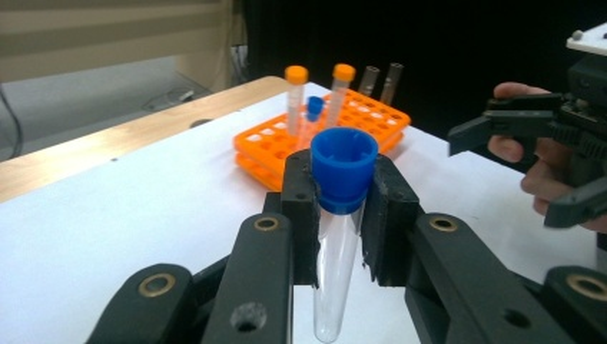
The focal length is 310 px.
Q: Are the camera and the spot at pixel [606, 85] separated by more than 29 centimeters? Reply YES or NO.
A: NO.
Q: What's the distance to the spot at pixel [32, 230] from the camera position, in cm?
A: 28.1 centimeters.
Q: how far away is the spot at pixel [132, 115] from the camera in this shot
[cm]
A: 166.7 centimeters.
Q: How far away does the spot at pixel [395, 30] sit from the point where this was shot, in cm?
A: 105.7 centimeters.
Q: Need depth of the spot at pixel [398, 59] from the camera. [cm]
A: 108.7 centimeters.
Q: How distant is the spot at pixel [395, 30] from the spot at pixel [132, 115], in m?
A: 1.390 meters.
